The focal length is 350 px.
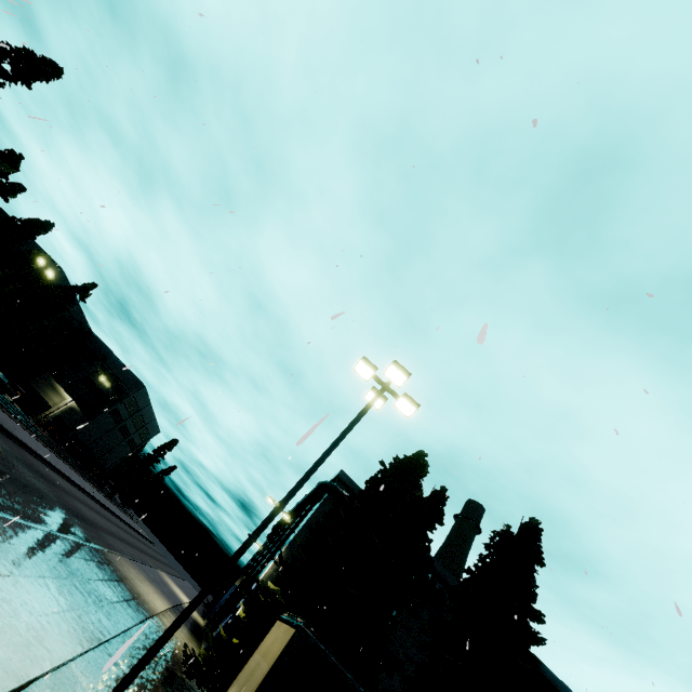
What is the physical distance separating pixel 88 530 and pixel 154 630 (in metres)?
10.6

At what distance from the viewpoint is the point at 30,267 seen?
158ft

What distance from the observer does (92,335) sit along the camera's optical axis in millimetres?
66375

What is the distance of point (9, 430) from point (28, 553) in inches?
811

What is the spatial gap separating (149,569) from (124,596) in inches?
875

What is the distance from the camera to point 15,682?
18.8ft

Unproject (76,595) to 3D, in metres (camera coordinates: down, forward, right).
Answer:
(8.13, 11.28, -8.80)

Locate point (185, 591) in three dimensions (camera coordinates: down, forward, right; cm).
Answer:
(3672, 5166, -2397)

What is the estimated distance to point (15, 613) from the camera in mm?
7324

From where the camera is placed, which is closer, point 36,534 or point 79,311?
point 36,534

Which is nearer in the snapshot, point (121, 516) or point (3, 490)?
point (3, 490)

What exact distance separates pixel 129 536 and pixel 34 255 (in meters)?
40.8

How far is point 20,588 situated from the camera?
8328 mm

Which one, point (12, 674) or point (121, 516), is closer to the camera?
point (12, 674)

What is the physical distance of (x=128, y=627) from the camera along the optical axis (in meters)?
13.5

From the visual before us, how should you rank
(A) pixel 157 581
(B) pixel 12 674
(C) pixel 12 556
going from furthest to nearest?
(A) pixel 157 581 > (C) pixel 12 556 > (B) pixel 12 674

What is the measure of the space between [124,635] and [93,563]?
5.03m

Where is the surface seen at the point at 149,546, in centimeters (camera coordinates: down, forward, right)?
(3837, 6619, -3754)

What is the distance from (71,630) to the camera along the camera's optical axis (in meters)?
9.00

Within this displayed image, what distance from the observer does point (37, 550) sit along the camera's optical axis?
37.1ft

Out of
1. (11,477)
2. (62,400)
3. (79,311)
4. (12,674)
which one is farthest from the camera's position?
(79,311)

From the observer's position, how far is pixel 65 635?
27.9 ft

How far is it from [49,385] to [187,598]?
36993mm
